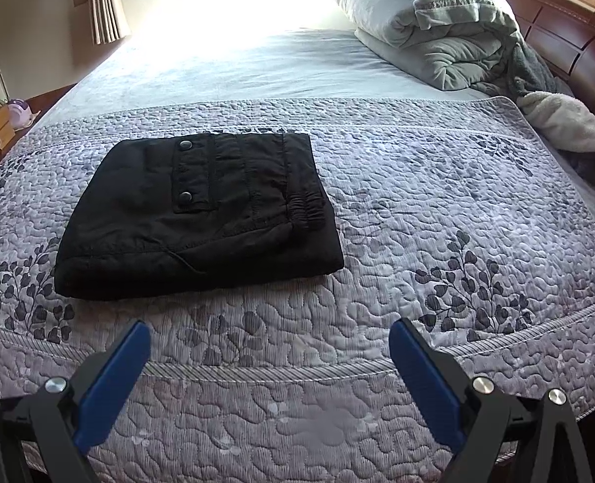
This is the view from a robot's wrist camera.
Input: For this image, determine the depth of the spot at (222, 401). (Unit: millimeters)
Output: 260 millimeters
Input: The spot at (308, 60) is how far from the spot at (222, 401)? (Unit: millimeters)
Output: 1043 millimeters
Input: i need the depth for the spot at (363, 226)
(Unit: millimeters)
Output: 416 millimeters
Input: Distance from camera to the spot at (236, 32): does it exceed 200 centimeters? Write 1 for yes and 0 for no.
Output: 0
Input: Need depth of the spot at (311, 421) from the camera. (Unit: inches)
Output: 10.1 inches
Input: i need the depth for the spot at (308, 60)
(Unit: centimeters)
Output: 92.9 centimeters
